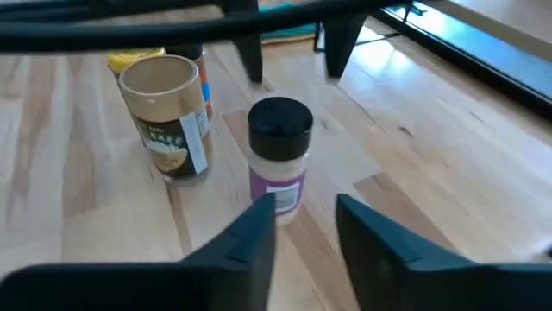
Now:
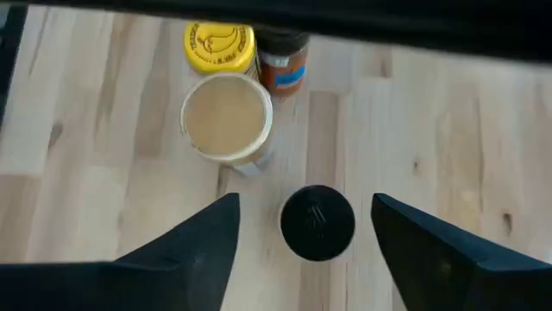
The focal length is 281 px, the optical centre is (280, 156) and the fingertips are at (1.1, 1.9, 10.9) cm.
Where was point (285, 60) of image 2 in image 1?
[192, 65]
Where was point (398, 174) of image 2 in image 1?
[317, 134]
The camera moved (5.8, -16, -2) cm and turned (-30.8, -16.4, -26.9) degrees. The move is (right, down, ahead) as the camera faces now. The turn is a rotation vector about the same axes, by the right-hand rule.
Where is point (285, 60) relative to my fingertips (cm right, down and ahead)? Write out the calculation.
In image 1: (192, 65)
Lens distortion: small
Corrected for the turn = (192, 65) rotated by (30.8, 16.4, 26.9) degrees = (372, -180)
Parallax in y = -180 − 60 = -240 px
Pixels from centre = -180 − 156 = -336 px
Depth = (focal length × move down − pixels from centre × move ahead) / parallax = (281 × (-16) − (-336) × (-2)) / (-240) = (-4496 − 672) / (-240) = -5168 / (-240) = 21.5 cm
Right of the camera = (x − centre x) × depth / focal length = (285 − 280) × 21.5 / 281 = 0.4 cm
Down from the camera = (y − centre y) × depth / focal length = (60 − 156) × 21.5 / 281 = -7.3 cm
From the fingertips = (right, down, depth) − fingertips = (0.4, -7.3, 21.5) − (1.1, 1.9, 10.9) = (-0.7, -9.2, 10.6) cm
If I closed now, would that point be between the fingertips? no
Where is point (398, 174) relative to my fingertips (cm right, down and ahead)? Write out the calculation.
In image 1: (317, 134)
Lens distortion: small
Corrected for the turn = (317, 134) rotated by (30.8, 16.4, 26.9) degrees = (471, 3)
Parallax in y = 3 − 174 = -171 px
Pixels from centre = 3 − 156 = -153 px
Depth = (focal length × move down − pixels from centre × move ahead) / parallax = (281 × (-16) − (-153) × (-2)) / (-171) = (-4496 − 306) / (-171) = -4802 / (-171) = 28.1 cm
Right of the camera = (x − centre x) × depth / focal length = (398 − 280) × 28.1 / 281 = 11.8 cm
Down from the camera = (y − centre y) × depth / focal length = (174 − 156) × 28.1 / 281 = 1.8 cm
From the fingertips = (right, down, depth) − fingertips = (11.8, 1.8, 28.1) − (1.1, 1.9, 10.9) = (10.7, -0.1, 17.2) cm
If I closed now, would that point be between the fingertips? no
